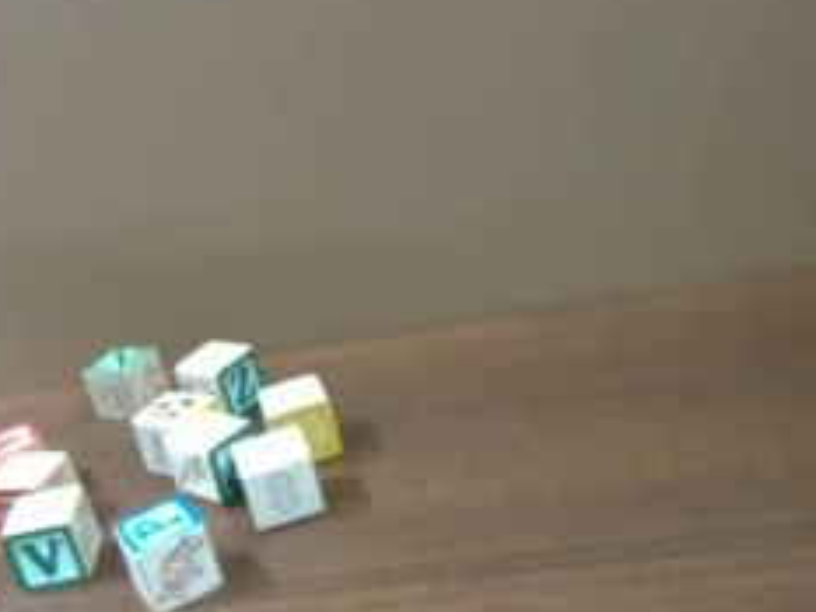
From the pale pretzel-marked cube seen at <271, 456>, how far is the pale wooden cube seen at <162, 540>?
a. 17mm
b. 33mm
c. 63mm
c.
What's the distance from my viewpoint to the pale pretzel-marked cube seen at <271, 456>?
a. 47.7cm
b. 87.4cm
a.
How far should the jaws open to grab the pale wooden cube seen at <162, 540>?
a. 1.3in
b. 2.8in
a.
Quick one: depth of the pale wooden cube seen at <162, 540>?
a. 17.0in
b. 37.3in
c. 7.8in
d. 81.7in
a.
